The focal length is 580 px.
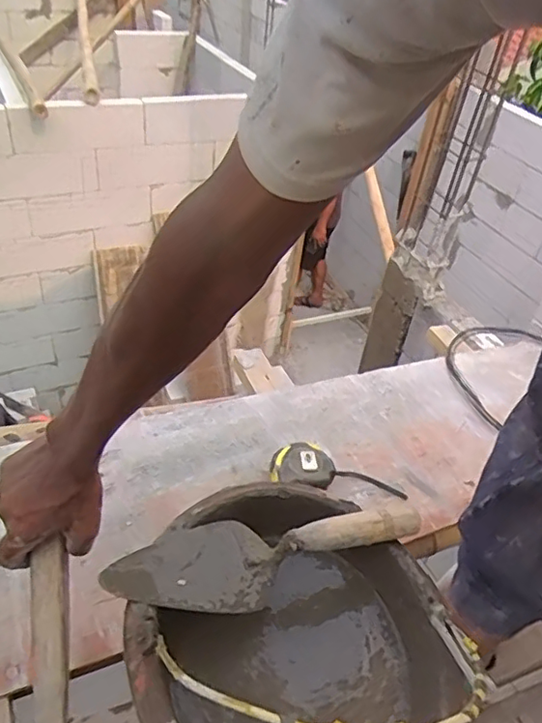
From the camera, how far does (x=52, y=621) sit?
1.717 feet

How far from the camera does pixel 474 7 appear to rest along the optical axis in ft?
0.716

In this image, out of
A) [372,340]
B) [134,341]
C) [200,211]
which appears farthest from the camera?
[372,340]

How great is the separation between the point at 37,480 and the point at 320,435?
19.86 inches

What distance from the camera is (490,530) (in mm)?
591

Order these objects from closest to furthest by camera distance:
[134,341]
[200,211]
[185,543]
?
1. [200,211]
2. [134,341]
3. [185,543]

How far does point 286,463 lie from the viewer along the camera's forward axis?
81.1 cm

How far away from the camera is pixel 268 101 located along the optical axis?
1.004 ft

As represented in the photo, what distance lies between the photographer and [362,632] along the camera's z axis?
550mm

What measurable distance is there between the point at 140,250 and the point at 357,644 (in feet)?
8.044

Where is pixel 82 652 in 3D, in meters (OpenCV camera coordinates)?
(-0.203, 0.313, 0.613)

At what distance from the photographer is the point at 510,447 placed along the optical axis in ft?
1.904

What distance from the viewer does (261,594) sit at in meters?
0.505

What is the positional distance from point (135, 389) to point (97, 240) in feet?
8.108

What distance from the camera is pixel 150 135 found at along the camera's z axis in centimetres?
252.9

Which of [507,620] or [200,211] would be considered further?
[507,620]

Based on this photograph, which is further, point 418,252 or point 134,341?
point 418,252

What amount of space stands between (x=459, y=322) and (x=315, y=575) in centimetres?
103.6

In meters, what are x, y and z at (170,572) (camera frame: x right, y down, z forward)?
(-0.086, 0.181, 0.493)

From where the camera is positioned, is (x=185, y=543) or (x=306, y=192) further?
(x=185, y=543)

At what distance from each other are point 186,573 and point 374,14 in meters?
0.431

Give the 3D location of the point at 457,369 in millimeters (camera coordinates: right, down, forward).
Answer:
(357, 16, 1115)

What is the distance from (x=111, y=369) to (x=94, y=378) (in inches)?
0.77
